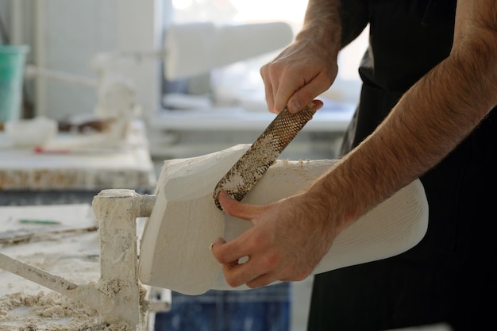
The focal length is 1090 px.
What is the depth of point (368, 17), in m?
2.00
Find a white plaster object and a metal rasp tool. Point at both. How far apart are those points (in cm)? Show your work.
White plaster object: pixel (207, 223), depth: about 149.0 cm
Metal rasp tool: pixel (263, 153), depth: about 150.9 cm
Offset in the image plane: about 12.2 cm
Depth offset = 150.9 - 149.0 = 1.9 cm
Straight-line distance = sqrt(offset in the image plane^2 + depth offset^2) = sqrt(12.2^2 + 1.9^2) = 12.3 cm
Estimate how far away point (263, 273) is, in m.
1.39
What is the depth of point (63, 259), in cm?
179.5
